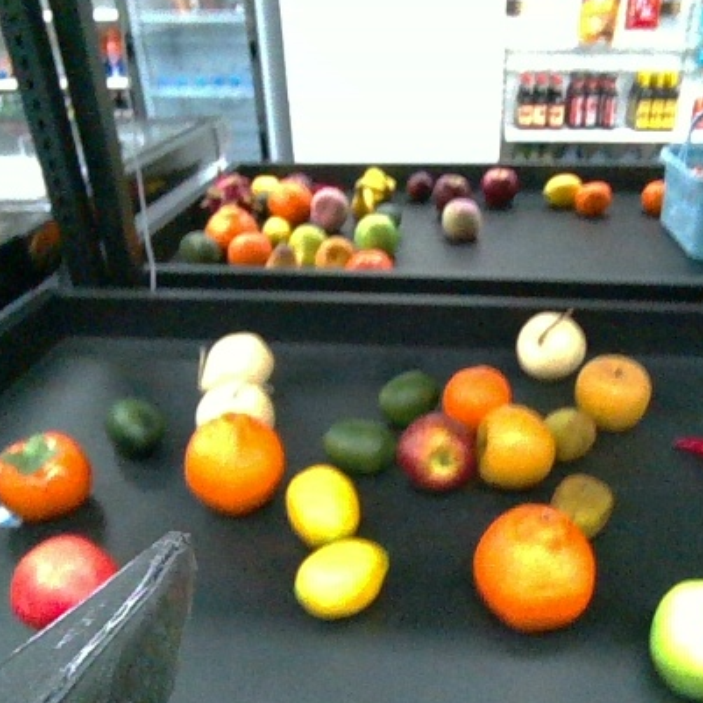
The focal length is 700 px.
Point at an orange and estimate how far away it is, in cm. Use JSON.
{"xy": [533, 561], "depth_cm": 56.1}
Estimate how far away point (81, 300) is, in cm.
103.0
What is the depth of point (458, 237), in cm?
153.2
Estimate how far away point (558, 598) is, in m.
0.556
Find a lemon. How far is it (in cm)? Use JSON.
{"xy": [323, 505], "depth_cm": 65.7}
